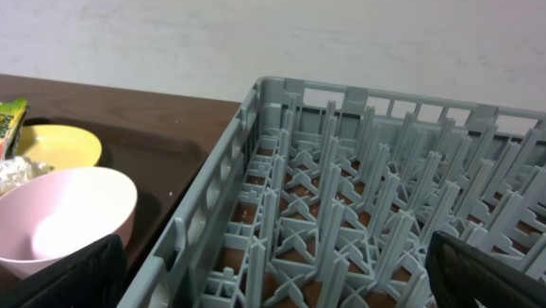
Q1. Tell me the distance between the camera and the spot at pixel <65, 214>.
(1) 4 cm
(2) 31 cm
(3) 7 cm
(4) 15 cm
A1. 2

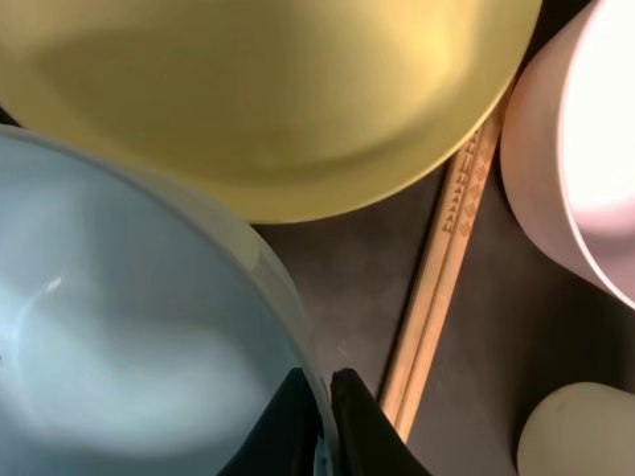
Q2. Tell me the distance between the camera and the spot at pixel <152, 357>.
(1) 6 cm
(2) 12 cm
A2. 2

